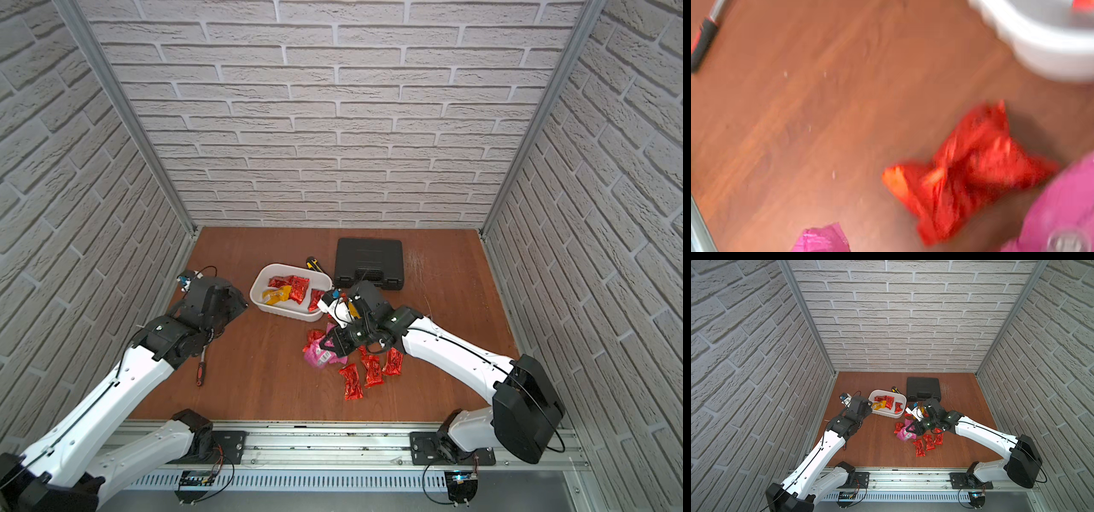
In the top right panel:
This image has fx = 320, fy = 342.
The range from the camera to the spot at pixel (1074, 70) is 8.6 in.
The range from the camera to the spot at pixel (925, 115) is 10.1 in.
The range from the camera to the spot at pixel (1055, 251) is 7.0 in.
